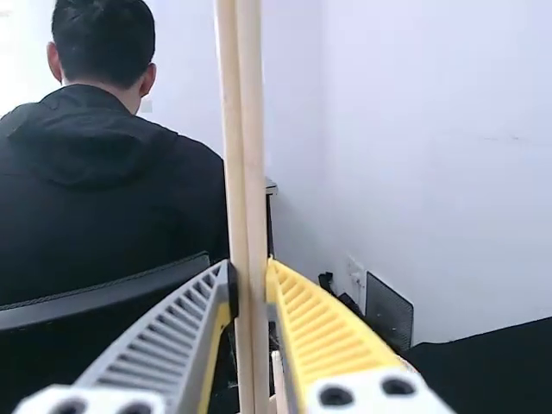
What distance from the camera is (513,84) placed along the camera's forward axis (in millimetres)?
771

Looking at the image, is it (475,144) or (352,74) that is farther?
(352,74)

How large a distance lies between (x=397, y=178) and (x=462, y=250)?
0.299 m

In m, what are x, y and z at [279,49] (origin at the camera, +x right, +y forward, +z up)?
(0.049, 1.548, 0.600)

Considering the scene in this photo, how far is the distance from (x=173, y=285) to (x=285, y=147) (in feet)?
4.168

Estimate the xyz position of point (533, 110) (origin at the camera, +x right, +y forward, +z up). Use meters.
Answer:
(0.502, 0.738, 0.171)

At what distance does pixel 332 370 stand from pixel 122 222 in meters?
0.469

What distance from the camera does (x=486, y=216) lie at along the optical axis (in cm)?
87.7

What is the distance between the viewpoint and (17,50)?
4.670 feet

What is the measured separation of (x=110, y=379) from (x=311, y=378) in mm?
40

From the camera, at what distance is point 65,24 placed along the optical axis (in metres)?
0.566

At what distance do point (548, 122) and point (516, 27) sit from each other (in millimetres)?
195

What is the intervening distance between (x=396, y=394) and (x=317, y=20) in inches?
64.29

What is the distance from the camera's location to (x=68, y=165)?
490 millimetres

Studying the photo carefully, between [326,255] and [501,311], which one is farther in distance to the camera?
[326,255]

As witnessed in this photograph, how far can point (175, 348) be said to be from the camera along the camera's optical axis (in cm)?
8.7

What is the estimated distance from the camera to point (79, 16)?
56.2 centimetres

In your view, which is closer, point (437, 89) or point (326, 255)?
point (437, 89)

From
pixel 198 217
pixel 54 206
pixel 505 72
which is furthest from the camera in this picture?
pixel 505 72

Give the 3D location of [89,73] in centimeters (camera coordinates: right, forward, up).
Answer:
(-26.6, 59.1, 19.2)

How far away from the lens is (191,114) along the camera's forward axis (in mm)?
1631

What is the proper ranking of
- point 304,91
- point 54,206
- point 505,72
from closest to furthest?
point 54,206 → point 505,72 → point 304,91

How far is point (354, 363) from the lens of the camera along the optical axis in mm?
84
